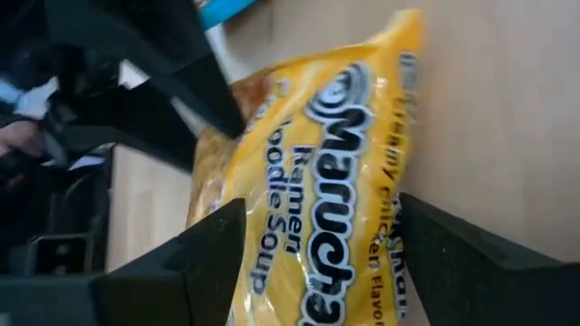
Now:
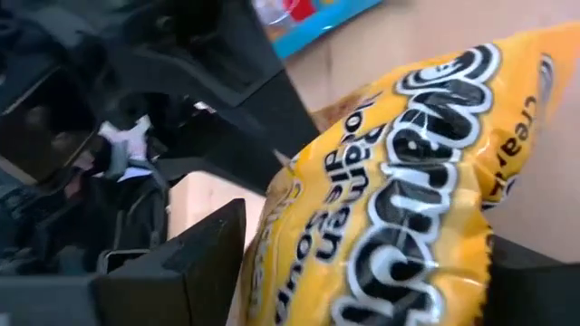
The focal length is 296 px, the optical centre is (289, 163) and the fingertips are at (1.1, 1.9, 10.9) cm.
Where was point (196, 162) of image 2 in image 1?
[110, 133]
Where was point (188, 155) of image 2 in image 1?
[101, 124]
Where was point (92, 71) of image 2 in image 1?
out of view
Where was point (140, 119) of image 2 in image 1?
[49, 80]
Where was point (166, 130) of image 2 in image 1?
[75, 97]
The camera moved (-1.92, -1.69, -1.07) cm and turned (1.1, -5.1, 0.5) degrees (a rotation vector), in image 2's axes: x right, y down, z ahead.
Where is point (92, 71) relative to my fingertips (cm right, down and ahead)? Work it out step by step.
Same point in image 1: out of view, so can't triangulate
Depth by eye ≈ 12.3 cm
Right of the camera = (x - centre x) * depth / focal length = (92 - 289) * 12.3 / 296 = -8.2 cm
Down from the camera = (y - centre y) * depth / focal length = (71 - 163) * 12.3 / 296 = -3.8 cm
From the fingertips = (right, down, depth) - fingertips = (-8.2, -3.8, 12.3) - (1.1, 1.9, 10.9) = (-9.3, -5.7, 1.4) cm
Between the fingers? no
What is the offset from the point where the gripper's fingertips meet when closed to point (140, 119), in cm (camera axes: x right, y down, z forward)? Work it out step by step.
Same point in image 1: (49, 80)
Lens distortion: small
Corrected for the turn = (49, 80) rotated by (-1.1, 5.1, -0.5) degrees = (90, 93)
Parallax in x = 90 - 140 = -50 px
Pixels from centre = 90 - 289 = -199 px
Depth = (focal length * move right - pixels from centre * move ahead) / parallax = (296 * (-1.92) - (-199) * (-1.07)) / (-50) = (-568.32 - 212.93) / (-50) = -781.25 / (-50) = 15.6 cm
Right of the camera = (x - centre x) * depth / focal length = (140 - 289) * 15.6 / 296 = -7.9 cm
Down from the camera = (y - centre y) * depth / focal length = (119 - 163) * 15.6 / 296 = -2.3 cm
From the fingertips = (right, down, depth) - fingertips = (-7.9, -2.3, 15.6) - (1.1, 1.9, 10.9) = (-9.0, -4.2, 4.7) cm
Between the fingers? no
